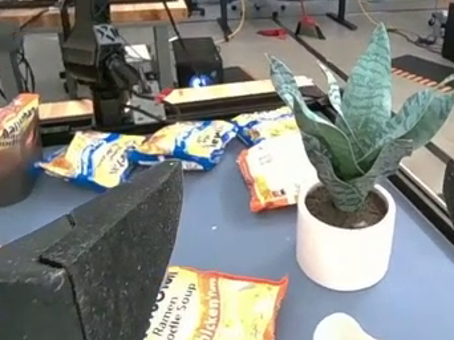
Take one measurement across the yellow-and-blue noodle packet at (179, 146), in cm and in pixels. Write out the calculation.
Physical span ~ 12.4 cm
Opposite edges: (138, 146), (226, 146)
Span in pixels = 226 - 138 = 88 px
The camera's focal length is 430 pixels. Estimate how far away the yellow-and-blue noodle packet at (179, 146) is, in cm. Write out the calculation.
Depth = focal length * physical span / span in pixels = 430 * 12.4 / 88 = 60.6 cm
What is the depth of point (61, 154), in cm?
58.9
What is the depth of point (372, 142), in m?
0.40
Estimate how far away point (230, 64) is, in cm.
332.0
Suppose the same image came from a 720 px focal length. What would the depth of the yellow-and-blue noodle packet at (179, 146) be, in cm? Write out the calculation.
Depth = focal length * physical span / span in pixels = 720 * 12.4 / 88 = 101.5 cm
